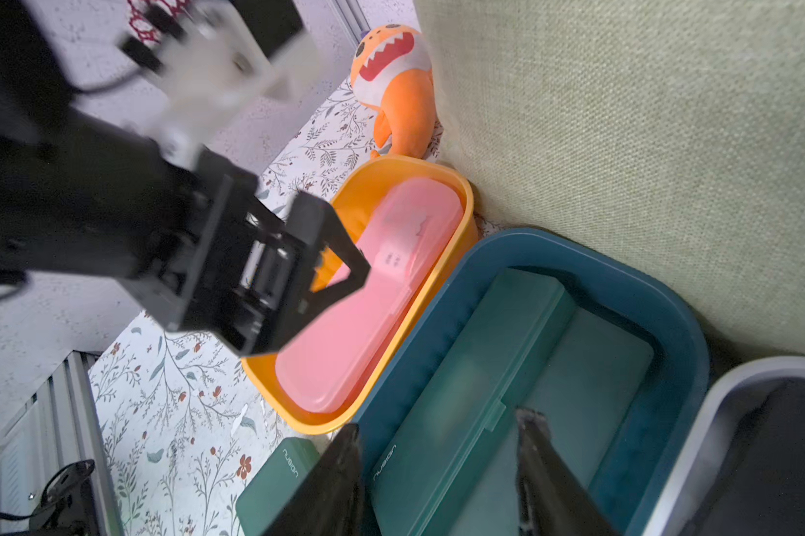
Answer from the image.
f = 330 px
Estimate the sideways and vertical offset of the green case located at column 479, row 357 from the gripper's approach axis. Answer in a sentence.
Move the gripper 2.9 cm to the right and 8.0 cm down.
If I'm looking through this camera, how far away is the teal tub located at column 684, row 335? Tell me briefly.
Around 18.9 cm.
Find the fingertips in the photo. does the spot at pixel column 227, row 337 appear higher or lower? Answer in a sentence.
In the photo, the spot at pixel column 227, row 337 appears higher than the fingertips.
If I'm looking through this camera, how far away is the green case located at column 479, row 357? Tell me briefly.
Around 24.0 cm.
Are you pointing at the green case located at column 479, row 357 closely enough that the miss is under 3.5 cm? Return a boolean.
false
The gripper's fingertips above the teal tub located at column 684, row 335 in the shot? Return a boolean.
False.
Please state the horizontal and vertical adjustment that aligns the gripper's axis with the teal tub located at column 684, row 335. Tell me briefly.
Go 14.2 cm to the right and 3.4 cm down.
